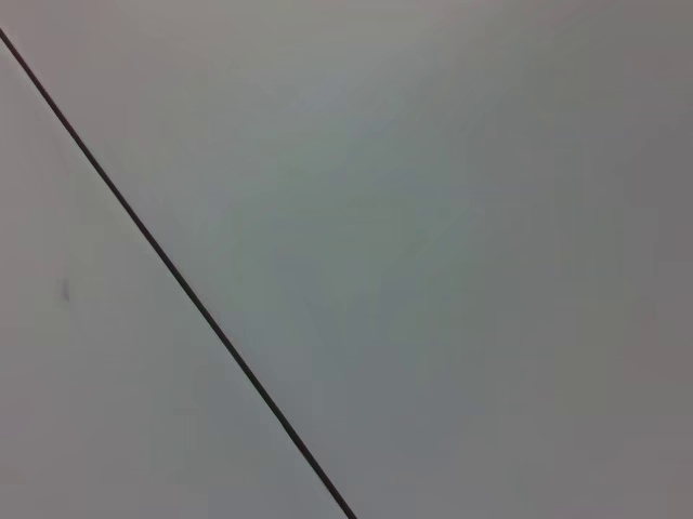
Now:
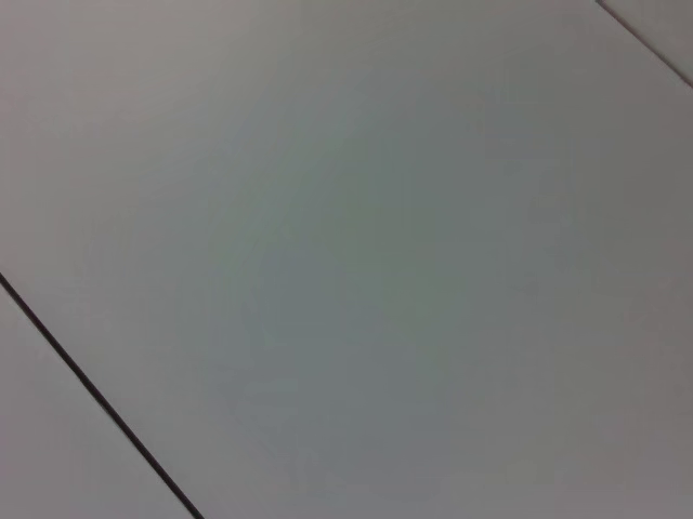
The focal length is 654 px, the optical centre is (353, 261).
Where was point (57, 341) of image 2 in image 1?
[264, 387]
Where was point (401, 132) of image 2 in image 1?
[599, 186]
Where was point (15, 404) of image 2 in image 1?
[226, 447]
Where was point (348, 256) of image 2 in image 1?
[544, 315]
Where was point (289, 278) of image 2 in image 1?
[483, 335]
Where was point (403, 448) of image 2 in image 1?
out of view
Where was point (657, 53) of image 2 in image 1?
out of view
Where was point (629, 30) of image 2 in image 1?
out of view
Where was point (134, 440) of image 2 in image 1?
[333, 491]
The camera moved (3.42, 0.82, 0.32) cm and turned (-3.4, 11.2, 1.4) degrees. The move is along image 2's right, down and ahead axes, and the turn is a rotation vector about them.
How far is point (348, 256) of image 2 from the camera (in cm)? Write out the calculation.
Same point in image 1: (544, 315)
Lens distortion: small
Corrected for the turn = (544, 315) rotated by (3.4, -11.2, -1.4) degrees = (412, 272)
Parallax in x = 412 - 348 = 64 px
Pixels from centre = 412 - 353 = 59 px
Depth = (focal length * move right - pixels from centre * move ahead) / parallax = (654 * 3.42 - 59 * 0.32) / 64 = (2236.68 - 18.88) / 64 = 2217.8 / 64 = 34.7 cm
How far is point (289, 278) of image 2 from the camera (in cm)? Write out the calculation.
Same point in image 1: (483, 335)
Lens distortion: small
Corrected for the turn = (483, 335) rotated by (3.4, -11.2, -1.4) degrees = (354, 293)
Parallax in x = 354 - 289 = 65 px
Pixels from centre = 354 - 353 = 1 px
Depth = (focal length * move right - pixels from centre * move ahead) / parallax = (654 * 3.42 - 1 * 0.32) / 65 = (2236.68 - 0.32) / 65 = 2236.36 / 65 = 34.4 cm
